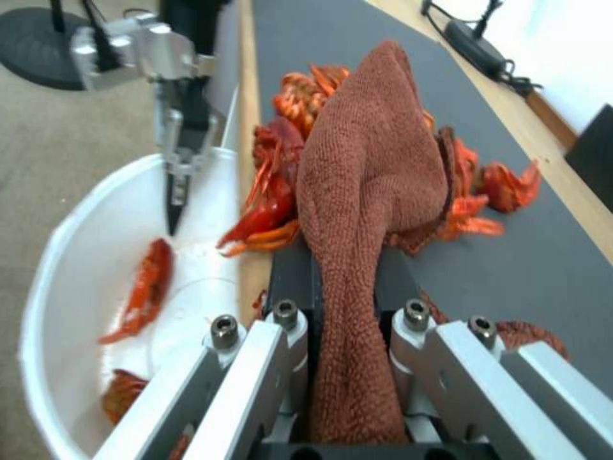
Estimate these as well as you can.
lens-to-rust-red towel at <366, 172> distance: 129 millimetres
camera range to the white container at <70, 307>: 246 millimetres
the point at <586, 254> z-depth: 314 millimetres
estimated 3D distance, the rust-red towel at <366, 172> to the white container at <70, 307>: 252 millimetres
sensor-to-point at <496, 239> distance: 265 millimetres
